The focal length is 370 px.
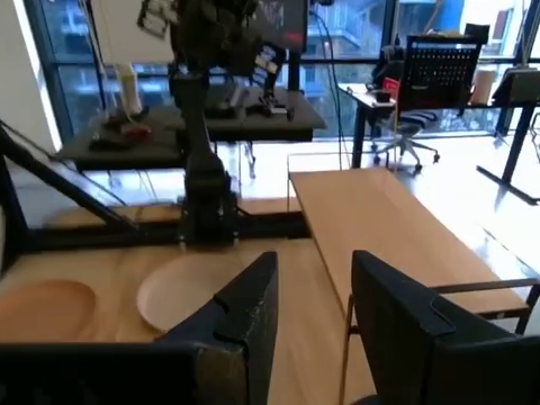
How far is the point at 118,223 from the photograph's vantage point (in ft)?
2.416

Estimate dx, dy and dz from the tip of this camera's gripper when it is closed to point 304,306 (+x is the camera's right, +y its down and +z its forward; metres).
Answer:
(0.042, 0.149, 0.479)

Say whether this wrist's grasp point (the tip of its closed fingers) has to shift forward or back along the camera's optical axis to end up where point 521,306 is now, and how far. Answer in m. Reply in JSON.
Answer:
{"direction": "forward", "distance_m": 0.262}

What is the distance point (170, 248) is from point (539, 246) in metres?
2.500

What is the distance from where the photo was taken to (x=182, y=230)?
737mm

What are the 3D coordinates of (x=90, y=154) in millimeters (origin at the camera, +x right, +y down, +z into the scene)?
(-496, -132, 1024)

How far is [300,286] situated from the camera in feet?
2.077

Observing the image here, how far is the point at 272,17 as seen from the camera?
3.485ft

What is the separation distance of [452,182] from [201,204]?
3.015 meters

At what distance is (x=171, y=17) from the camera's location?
0.422 m

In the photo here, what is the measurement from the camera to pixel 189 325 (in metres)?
0.063

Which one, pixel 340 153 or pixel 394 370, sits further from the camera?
pixel 340 153

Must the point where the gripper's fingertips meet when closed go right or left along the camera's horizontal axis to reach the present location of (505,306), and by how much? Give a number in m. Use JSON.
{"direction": "right", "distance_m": 0.235}

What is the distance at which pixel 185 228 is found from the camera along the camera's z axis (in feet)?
2.423

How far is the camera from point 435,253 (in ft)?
1.526

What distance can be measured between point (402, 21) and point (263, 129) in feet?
9.760

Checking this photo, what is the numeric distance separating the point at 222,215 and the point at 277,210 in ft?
0.498

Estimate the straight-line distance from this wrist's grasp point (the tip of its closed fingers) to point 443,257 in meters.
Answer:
0.409

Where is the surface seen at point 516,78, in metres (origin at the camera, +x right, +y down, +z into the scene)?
(1.671, -0.841, 2.395)

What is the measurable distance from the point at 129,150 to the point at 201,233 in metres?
0.451

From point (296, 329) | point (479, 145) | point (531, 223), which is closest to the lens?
point (296, 329)

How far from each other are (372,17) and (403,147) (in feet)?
4.180

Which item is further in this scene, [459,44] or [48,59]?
[48,59]

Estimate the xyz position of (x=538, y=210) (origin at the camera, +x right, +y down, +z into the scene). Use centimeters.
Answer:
(206.3, 6.5, 271.6)

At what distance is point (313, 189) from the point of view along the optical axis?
639 millimetres

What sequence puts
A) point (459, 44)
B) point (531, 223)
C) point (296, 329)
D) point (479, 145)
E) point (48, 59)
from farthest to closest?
point (479, 145) > point (48, 59) > point (531, 223) > point (459, 44) > point (296, 329)
